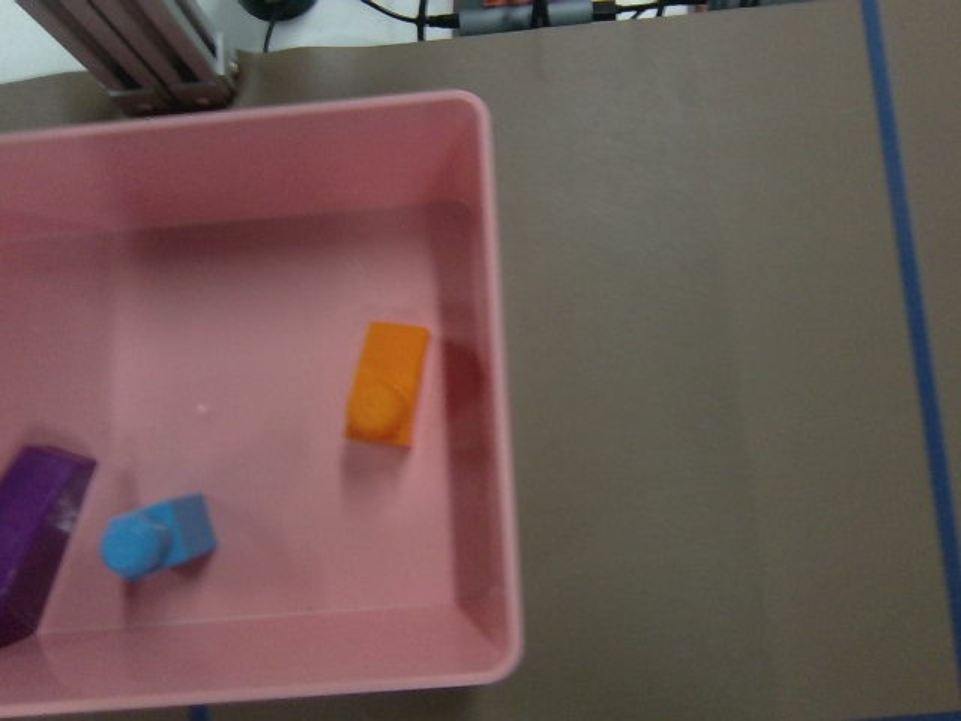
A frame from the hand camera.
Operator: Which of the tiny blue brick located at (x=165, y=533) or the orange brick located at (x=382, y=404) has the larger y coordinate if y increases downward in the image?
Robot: the tiny blue brick
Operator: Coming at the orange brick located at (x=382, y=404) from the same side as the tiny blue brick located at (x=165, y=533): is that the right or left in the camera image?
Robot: left
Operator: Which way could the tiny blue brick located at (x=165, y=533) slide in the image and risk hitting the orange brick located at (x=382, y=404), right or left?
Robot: right
